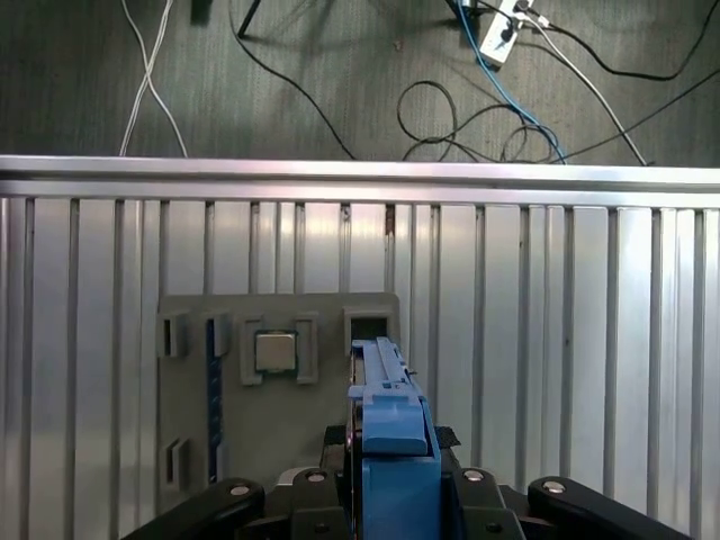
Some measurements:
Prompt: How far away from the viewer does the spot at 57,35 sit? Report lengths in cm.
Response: 122.9 centimeters.

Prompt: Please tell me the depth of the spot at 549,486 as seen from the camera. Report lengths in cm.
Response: 10.9 centimeters.

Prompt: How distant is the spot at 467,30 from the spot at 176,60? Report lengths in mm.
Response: 809 millimeters.

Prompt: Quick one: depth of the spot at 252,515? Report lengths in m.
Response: 0.103 meters.

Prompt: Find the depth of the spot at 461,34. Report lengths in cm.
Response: 123.6 centimeters.

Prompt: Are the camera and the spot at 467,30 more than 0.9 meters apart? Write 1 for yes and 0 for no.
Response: 1

